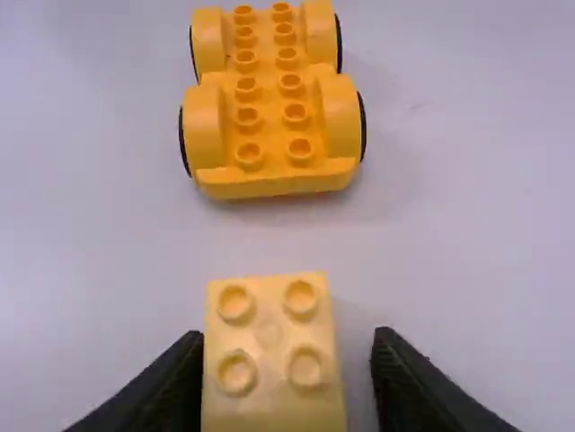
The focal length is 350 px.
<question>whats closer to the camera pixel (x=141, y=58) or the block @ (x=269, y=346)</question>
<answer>block @ (x=269, y=346)</answer>
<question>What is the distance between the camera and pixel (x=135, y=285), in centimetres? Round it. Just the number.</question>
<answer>11</answer>
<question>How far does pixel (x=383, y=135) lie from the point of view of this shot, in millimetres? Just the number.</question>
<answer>144</answer>
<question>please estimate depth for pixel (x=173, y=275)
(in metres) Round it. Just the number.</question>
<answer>0.12</answer>
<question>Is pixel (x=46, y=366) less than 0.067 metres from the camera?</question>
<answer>No</answer>
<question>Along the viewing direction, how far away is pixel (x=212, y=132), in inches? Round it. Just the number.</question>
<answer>4</answer>
